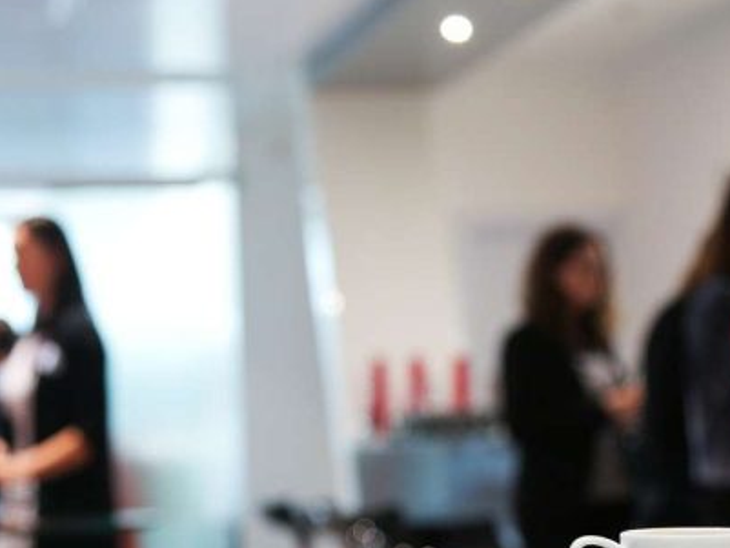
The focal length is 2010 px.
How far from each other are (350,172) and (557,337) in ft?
13.7

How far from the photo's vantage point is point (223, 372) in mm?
9388

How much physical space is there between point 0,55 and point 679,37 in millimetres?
4240

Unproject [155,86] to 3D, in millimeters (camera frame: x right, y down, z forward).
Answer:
(-909, -815, 8715)

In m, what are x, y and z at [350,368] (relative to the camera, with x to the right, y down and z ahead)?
(-0.07, 0.44, 9.30)

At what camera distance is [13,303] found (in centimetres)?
981

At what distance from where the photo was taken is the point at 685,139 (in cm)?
1098

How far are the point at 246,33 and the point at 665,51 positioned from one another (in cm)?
362

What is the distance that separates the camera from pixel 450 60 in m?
8.67

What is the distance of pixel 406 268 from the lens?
925 cm

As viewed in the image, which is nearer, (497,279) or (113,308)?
(113,308)

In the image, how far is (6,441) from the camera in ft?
17.7

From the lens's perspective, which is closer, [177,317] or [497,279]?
[177,317]

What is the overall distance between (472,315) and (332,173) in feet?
9.94

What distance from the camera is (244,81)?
8961 mm

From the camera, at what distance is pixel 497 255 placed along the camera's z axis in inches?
468

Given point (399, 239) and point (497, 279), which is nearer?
point (399, 239)

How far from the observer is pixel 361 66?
8700mm

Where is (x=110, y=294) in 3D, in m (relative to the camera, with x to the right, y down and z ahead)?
(-1.23, 0.10, 9.65)

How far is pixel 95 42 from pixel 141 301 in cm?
187

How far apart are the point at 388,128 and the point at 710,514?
5.15m
